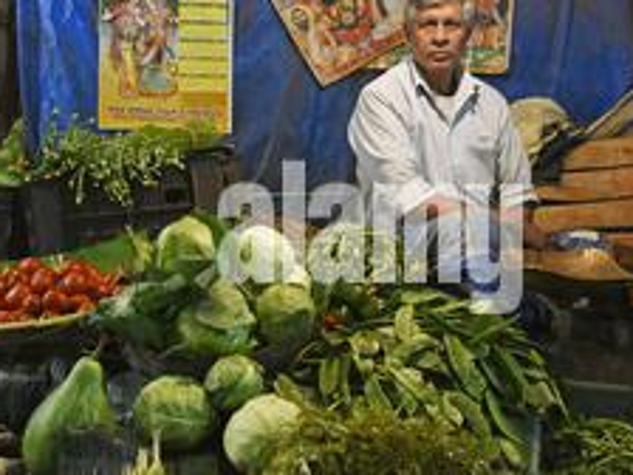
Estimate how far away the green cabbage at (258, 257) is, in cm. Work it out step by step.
Opposite edges: (217, 254), (297, 254)
True size ≈ 24.7 cm
Size in pixels = 297 - 217 = 80 px
Focal length ≈ 1050 px
Distance from the camera = focal length × true size / size in pixels = 1050 × 24.7 / 80 = 324.2 cm
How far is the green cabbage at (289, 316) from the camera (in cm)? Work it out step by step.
Opposite edges: (285, 283), (285, 349)
True size ≈ 19.3 cm
Size in pixels = 349 - 283 = 66 px
Distance from the camera = focal length × true size / size in pixels = 1050 × 19.3 / 66 = 307.0 cm
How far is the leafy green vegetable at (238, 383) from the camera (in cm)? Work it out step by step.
Opposite edges: (209, 400), (262, 367)
True size ≈ 17.3 cm
Size in pixels = √((262 - 209)² + (400 - 367)²) = 62 px
Distance from the camera = focal length × true size / size in pixels = 1050 × 17.3 / 62 = 293.0 cm
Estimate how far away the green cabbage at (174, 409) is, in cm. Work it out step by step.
Opposite edges: (132, 414), (215, 414)
True size ≈ 22.7 cm
Size in pixels = 215 - 132 = 83 px
Distance from the camera = focal length × true size / size in pixels = 1050 × 22.7 / 83 = 287.2 cm
